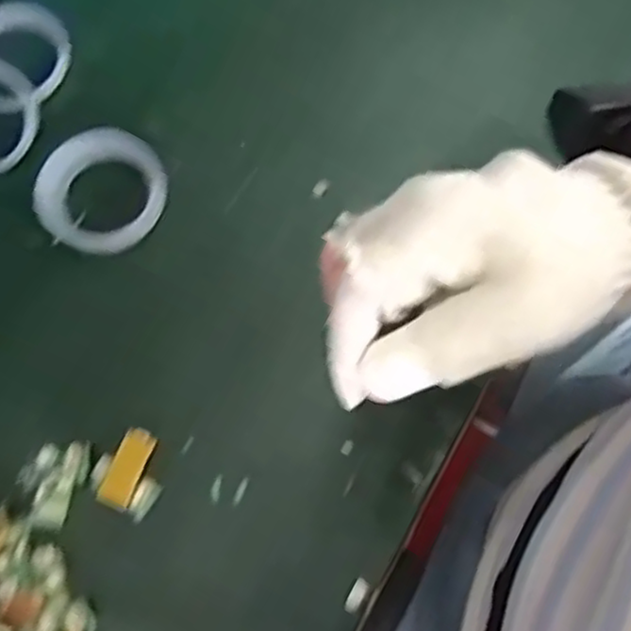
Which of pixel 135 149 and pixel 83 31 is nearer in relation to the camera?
pixel 135 149

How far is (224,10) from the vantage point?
43.5cm

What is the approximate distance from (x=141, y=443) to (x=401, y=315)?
0.527 ft

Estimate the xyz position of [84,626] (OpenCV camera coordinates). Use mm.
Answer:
(-101, 137, 325)

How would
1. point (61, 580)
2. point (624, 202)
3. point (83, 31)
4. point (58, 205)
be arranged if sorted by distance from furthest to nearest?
point (83, 31), point (58, 205), point (61, 580), point (624, 202)

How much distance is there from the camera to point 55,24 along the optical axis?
40.7cm

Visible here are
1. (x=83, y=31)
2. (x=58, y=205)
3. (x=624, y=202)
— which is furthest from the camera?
(x=83, y=31)

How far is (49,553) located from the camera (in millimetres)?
337

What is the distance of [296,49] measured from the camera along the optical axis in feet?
1.463

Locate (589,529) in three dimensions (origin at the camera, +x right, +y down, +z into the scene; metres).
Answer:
(0.133, 0.104, 0.342)

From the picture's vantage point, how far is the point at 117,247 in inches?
14.59

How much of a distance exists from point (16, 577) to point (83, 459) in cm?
5.7

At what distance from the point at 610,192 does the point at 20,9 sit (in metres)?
0.342

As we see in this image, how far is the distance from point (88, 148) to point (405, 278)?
20.9 cm

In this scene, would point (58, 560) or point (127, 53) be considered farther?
point (127, 53)

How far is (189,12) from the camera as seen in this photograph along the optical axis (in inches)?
17.04

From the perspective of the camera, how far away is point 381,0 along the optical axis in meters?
0.443

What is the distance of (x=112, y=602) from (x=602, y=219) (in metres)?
0.269

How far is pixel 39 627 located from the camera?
32.7 cm

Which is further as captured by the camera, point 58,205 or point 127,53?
point 127,53

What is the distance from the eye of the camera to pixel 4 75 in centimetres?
38.7

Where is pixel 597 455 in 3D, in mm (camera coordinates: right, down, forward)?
(149, 73, 369)

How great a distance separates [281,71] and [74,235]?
0.172 m
